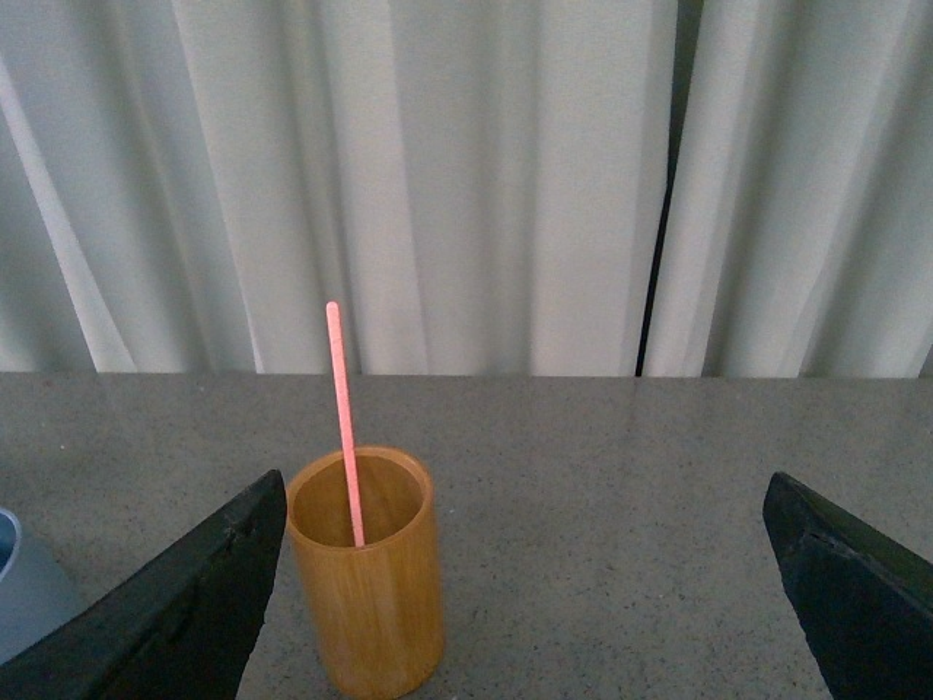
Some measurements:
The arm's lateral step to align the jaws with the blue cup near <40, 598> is 23.7 centimetres to the left.
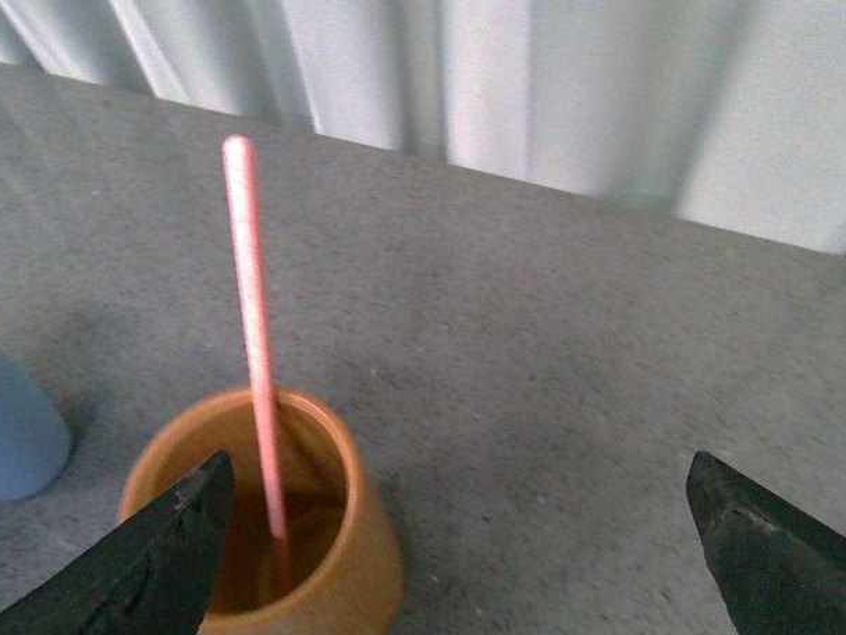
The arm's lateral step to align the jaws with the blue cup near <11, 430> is 21.4 centimetres to the left.
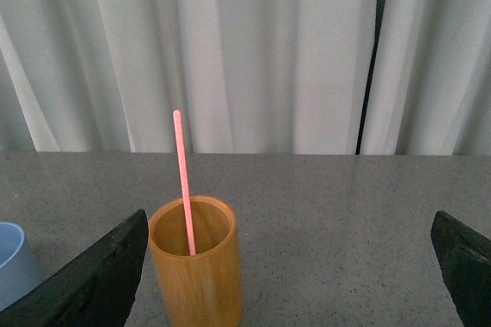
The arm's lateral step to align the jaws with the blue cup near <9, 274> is 23.4 centimetres to the left.
